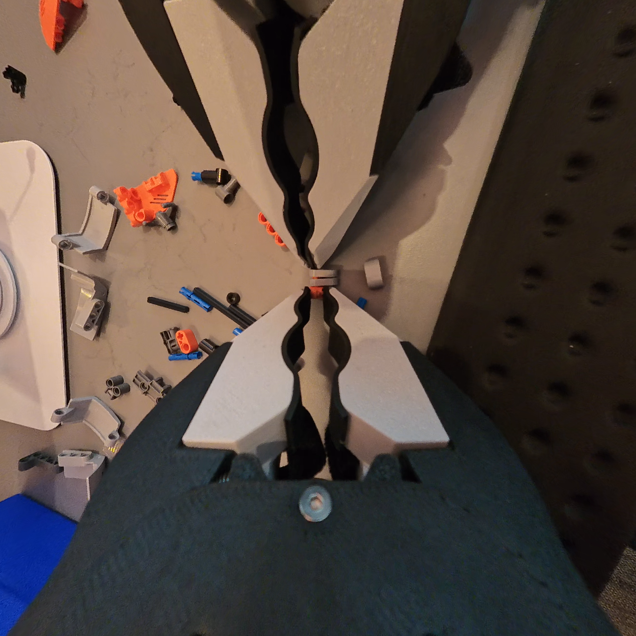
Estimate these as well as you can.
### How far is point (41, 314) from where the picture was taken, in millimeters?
210 mm

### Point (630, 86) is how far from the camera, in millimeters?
97 mm

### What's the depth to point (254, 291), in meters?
0.166 m

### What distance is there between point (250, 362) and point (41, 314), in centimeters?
23.3 cm

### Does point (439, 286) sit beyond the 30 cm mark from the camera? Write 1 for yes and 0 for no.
0

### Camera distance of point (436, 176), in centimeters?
13.4 cm

